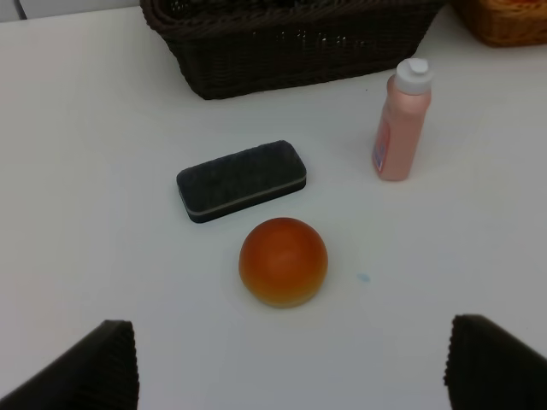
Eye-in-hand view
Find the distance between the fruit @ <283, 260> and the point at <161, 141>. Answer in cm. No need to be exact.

20

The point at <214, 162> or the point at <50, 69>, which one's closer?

point at <214, 162>

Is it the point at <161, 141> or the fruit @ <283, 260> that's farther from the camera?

point at <161, 141>

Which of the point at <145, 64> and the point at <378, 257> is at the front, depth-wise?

point at <378, 257>

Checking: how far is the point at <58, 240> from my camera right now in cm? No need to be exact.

43

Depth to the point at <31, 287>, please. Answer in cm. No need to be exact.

41

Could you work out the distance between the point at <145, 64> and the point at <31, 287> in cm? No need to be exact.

28

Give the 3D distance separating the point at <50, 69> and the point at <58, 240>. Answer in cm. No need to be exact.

23

